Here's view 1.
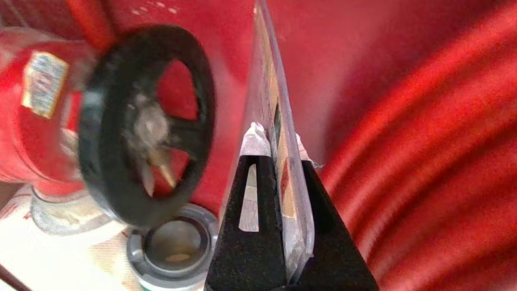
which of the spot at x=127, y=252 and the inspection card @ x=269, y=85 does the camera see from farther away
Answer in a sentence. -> The spot at x=127, y=252 is the farther one.
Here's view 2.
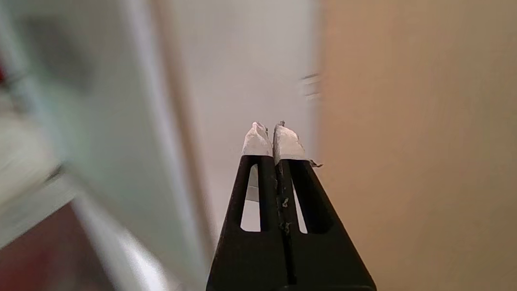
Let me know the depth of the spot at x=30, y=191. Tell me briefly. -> Roughly 705 mm.
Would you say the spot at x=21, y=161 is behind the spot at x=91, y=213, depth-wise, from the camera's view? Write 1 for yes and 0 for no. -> 0
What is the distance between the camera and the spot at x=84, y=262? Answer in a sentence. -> I'd estimate 844 mm.
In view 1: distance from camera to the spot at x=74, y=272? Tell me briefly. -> Estimated at 305 mm.
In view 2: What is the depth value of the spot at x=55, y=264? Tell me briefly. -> About 770 mm.
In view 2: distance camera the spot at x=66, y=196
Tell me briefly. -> Approximately 760 mm.
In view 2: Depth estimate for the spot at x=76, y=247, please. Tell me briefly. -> 815 mm from the camera.
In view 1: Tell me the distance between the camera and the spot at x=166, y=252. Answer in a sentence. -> It's about 331 mm away.
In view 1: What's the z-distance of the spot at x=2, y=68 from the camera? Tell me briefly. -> Maybe 160 mm.
